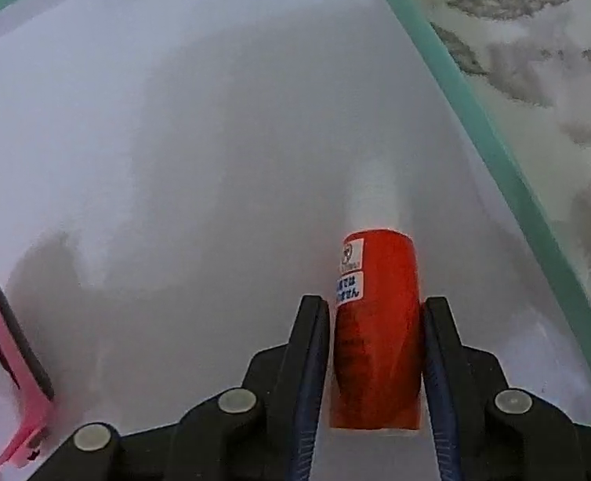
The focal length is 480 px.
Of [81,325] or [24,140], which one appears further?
[24,140]

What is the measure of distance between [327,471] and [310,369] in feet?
0.179

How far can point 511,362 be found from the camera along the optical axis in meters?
0.131

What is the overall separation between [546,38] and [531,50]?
12 mm

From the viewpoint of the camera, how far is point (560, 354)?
12.6 centimetres

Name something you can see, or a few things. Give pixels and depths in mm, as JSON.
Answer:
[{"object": "red glue bottle", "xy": [376, 322], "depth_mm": 111}]

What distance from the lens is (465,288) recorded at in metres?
0.139

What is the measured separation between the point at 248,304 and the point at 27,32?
177 mm

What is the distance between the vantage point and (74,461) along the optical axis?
6.8cm

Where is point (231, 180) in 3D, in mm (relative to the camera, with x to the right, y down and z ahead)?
(-21, -19, 160)

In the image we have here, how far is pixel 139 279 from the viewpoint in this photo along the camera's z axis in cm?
15.4

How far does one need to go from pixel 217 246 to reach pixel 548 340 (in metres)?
0.107

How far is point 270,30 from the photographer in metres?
0.176

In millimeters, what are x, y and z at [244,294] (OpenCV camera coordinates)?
(-16, 17, 148)

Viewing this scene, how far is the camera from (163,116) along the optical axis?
17.1cm

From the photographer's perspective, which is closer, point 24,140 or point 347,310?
point 347,310

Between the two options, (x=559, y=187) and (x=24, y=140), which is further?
(x=24, y=140)

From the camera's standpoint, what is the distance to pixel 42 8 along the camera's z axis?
0.652 ft
